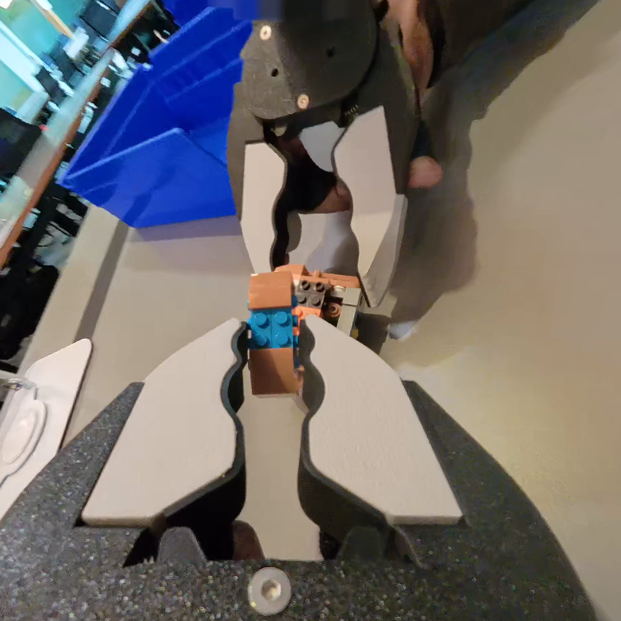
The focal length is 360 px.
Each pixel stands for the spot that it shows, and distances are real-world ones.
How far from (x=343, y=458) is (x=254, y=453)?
0.16m

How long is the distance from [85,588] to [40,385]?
18.90 inches

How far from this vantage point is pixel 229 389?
91 millimetres

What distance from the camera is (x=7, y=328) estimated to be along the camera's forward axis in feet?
5.50

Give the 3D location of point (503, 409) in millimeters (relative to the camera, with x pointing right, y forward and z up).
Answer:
(84, 166, -46)

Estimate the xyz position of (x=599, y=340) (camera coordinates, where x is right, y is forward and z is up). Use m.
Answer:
(0.119, 0.164, -0.014)

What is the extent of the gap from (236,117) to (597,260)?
19.5 cm

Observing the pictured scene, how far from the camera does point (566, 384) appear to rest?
0.16 metres

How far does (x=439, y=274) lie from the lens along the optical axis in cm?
21.9

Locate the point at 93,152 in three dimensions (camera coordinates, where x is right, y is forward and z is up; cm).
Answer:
(-28.7, 46.3, 20.4)

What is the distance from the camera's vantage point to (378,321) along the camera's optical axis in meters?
0.22

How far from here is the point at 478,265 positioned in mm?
210

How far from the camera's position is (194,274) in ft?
1.18

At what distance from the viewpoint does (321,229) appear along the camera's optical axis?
0.29 metres

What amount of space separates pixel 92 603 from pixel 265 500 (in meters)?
0.17

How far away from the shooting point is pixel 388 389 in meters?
0.09
